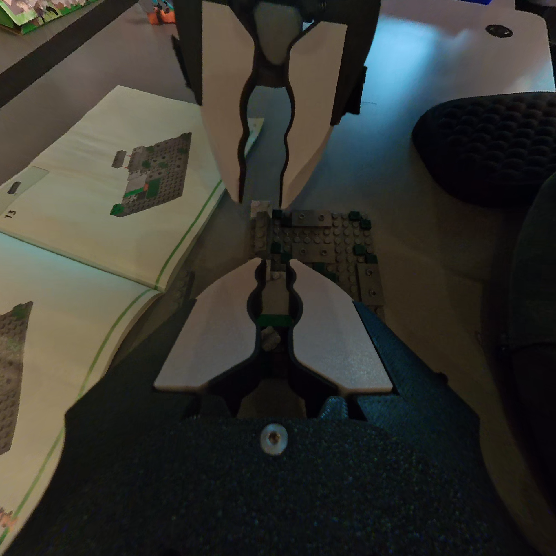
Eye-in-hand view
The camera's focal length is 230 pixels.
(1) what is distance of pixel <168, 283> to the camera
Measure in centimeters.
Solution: 17.0
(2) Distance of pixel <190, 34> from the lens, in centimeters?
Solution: 11.5
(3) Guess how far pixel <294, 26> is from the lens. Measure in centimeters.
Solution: 12.5
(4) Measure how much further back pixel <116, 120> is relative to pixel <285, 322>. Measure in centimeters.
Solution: 8.1
